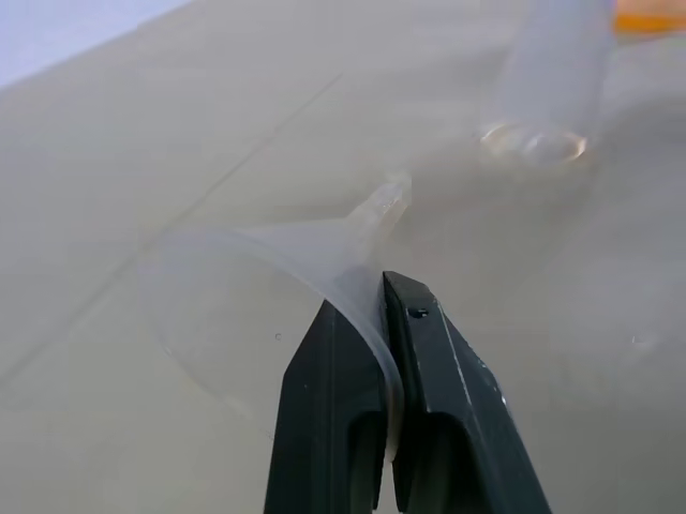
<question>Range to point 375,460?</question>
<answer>0.061 metres</answer>
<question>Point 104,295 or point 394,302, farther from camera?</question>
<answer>point 104,295</answer>
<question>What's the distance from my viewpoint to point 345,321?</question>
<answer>0.071 metres</answer>
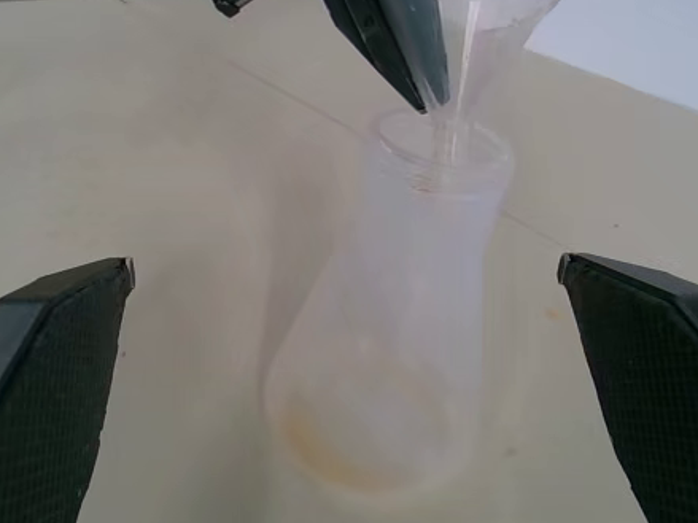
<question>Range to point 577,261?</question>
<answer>0.101 metres</answer>
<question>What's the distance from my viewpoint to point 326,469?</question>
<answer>0.245 metres</answer>
